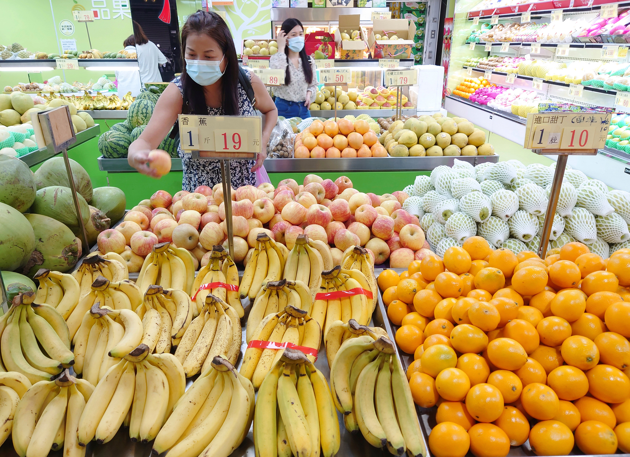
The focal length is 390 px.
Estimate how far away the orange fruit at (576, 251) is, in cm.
135.0
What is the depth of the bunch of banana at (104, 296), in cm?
133.8
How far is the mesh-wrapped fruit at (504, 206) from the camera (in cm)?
191.9
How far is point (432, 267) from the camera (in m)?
1.41
